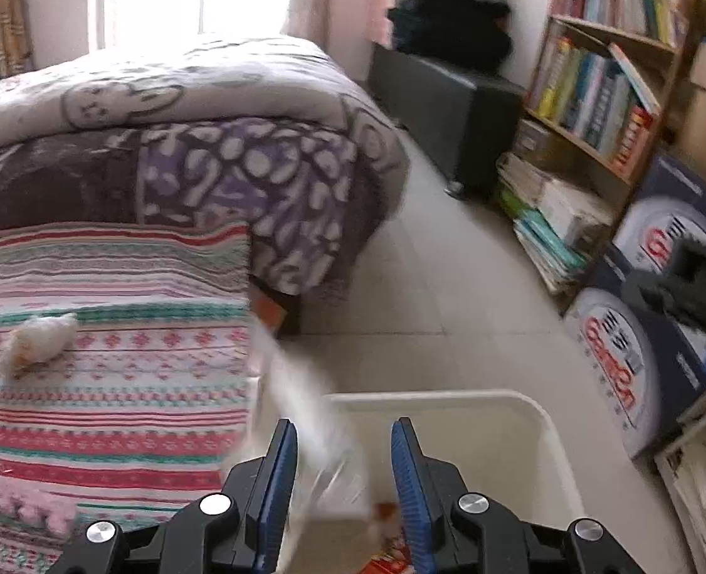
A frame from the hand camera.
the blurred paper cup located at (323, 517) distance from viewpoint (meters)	0.100
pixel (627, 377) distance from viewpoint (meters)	0.595
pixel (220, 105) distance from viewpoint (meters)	0.469
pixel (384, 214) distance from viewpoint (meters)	0.599
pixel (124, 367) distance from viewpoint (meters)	0.274
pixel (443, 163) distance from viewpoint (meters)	1.237
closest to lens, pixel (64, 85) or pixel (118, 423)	pixel (118, 423)
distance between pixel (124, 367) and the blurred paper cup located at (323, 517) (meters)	0.251
